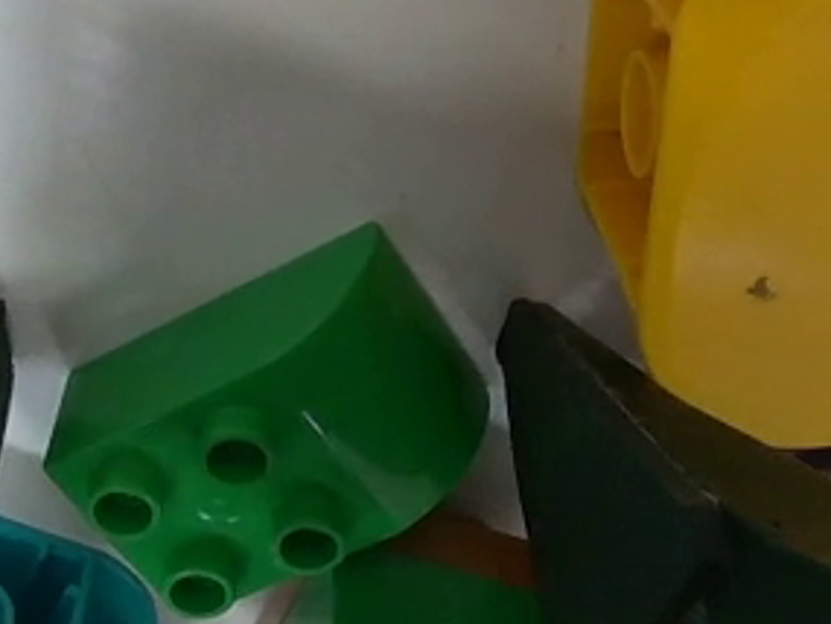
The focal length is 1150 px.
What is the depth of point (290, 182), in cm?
13.8
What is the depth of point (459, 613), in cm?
14.5
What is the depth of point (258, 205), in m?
0.140
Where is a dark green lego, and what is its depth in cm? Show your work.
Location: (260, 438)
Edge pixels: (94, 523), (456, 342)
Apparent span = √((456 - 94)² + (523 - 342)²) = 405 px
True span ≈ 4.9 cm
Depth = focal length · true span / apparent span = 1150 · 4.9 / 405 = 13.9 cm
